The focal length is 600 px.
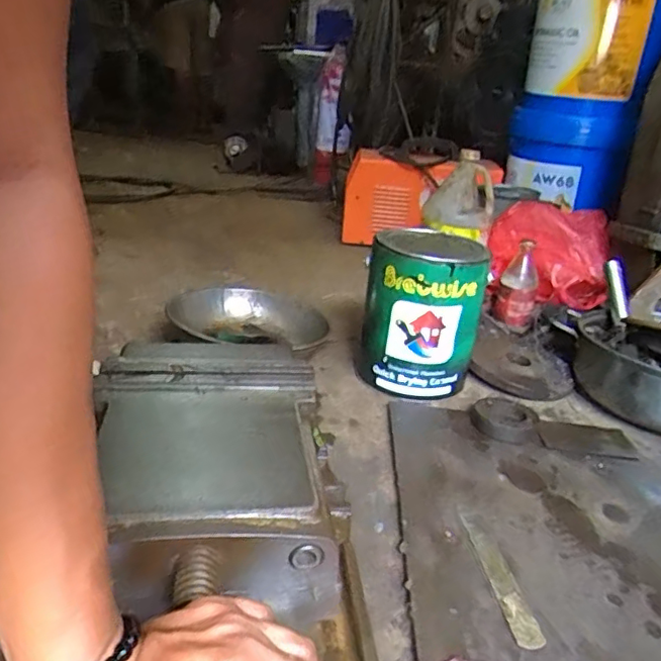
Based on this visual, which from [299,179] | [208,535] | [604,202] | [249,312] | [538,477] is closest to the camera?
[208,535]

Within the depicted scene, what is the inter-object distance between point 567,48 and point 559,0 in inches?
7.47

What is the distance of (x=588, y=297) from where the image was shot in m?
1.21

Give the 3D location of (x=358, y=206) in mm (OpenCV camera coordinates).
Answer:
(80, -356, 1724)

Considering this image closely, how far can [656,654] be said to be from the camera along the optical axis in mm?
470

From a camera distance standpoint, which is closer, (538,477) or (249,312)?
(538,477)

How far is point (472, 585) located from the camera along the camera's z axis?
51.5 cm

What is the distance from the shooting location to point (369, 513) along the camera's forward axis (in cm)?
61.1

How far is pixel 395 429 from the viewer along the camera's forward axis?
2.556 ft

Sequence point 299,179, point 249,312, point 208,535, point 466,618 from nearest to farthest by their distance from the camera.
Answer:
1. point 208,535
2. point 466,618
3. point 249,312
4. point 299,179

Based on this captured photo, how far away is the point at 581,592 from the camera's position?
1.723 ft

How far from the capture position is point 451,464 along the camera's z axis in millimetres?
698

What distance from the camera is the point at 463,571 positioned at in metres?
0.53

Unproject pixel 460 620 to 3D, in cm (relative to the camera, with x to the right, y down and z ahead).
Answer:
(10.4, 23.2, 48.0)

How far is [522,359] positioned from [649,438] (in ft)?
0.78

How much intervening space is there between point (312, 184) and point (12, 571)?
2655 mm

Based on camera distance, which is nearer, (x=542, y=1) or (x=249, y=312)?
(x=249, y=312)

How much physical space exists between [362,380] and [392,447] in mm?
181

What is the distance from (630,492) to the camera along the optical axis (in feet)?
2.24

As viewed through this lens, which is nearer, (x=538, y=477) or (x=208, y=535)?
(x=208, y=535)

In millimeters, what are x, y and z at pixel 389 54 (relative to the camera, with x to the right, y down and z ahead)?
(182, -853, 1849)

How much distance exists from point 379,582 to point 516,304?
761 mm

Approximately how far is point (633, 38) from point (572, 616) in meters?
1.66
